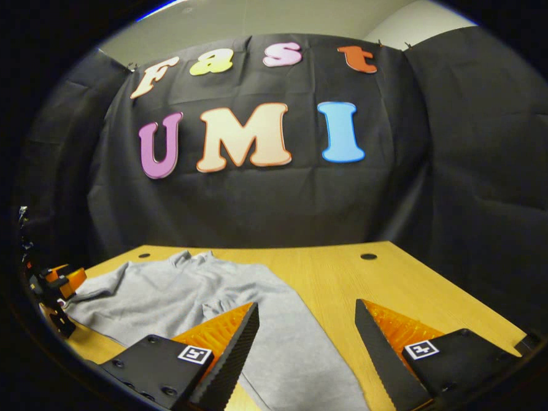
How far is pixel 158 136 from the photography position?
73.6cm

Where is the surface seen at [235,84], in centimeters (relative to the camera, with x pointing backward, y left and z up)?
(-67.0, 18.6, 57.7)

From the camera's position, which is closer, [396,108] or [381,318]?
[381,318]

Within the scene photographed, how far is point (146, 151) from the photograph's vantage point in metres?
0.751

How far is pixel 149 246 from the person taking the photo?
74.1 centimetres

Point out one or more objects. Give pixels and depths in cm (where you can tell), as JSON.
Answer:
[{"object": "grey sleeve", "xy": [305, 369]}, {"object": "sweatshirt", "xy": [157, 296], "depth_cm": 32.7}]

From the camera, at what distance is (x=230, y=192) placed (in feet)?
2.347

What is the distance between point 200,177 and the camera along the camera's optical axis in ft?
2.389

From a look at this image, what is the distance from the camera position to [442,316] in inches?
7.28

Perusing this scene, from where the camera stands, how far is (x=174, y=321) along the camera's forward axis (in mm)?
266

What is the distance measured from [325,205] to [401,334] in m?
0.613

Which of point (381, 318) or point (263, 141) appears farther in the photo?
point (263, 141)

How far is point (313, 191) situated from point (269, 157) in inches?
8.31

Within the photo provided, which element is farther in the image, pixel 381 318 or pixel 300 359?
pixel 300 359

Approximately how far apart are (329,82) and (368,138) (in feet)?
1.030

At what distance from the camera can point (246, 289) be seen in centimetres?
36.7

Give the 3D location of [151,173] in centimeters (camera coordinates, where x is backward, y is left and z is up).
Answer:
(-75.6, 56.5, 16.8)

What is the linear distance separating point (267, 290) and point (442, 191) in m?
0.693
